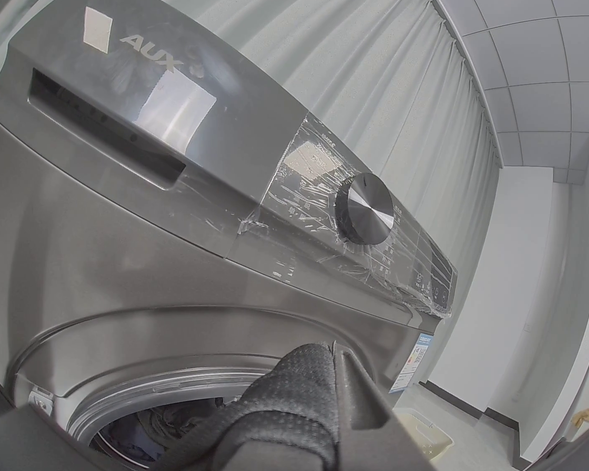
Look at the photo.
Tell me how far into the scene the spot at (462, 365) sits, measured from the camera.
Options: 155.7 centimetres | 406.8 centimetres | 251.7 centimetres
155.7 centimetres
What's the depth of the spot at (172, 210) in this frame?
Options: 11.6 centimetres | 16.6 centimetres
11.6 centimetres
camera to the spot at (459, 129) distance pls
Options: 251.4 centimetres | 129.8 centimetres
129.8 centimetres
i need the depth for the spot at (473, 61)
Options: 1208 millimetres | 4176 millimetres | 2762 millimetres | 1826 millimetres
1208 millimetres
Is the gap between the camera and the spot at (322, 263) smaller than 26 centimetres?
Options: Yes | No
Yes
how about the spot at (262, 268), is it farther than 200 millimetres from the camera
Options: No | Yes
No
